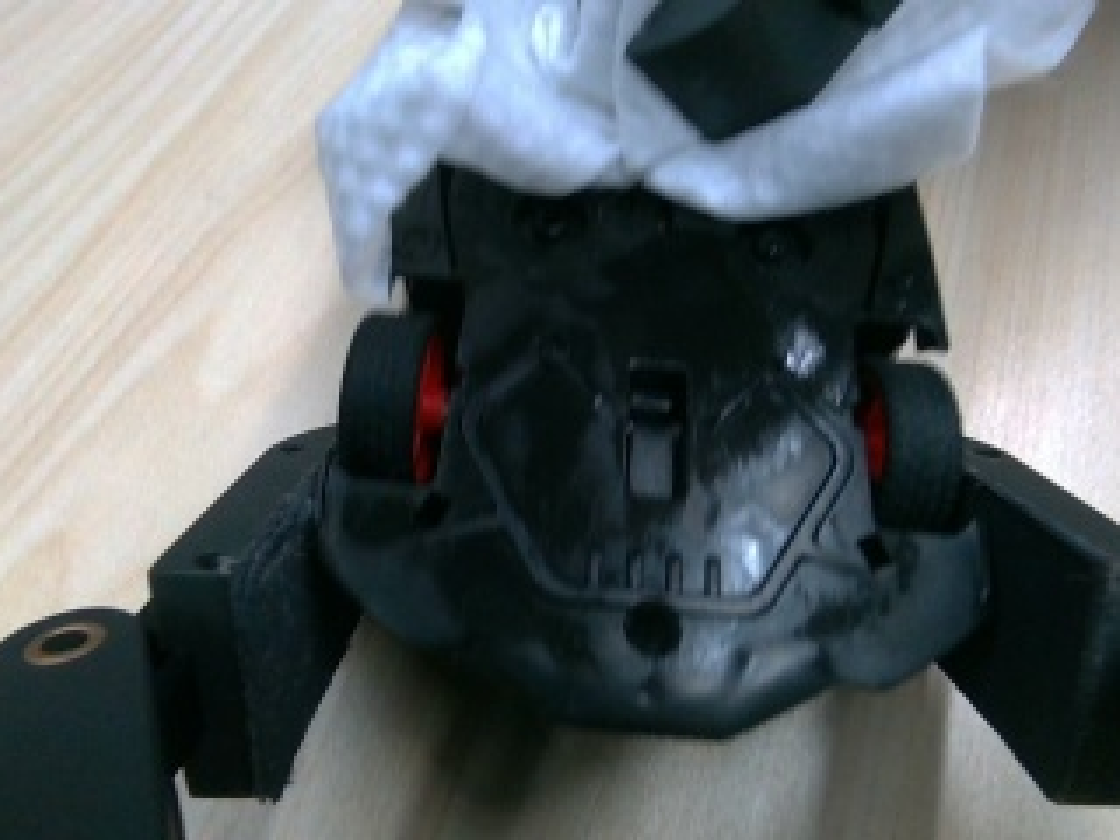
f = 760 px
Operator: Give your best guess for how wide the black toy car at (645, 516) is. Give it in cm. Tell me briefly.
Robot: Around 6.2 centimetres across.
Operator: How far away from the viewer does the white wipe sit, in cm? Tell me briefly.
Robot: The camera is 7.2 centimetres from the white wipe.
Operator: How far from the camera would you say the black toy car at (645, 516) is, in cm? Tell me briefly.
Robot: It's roughly 7.0 centimetres from the lens.
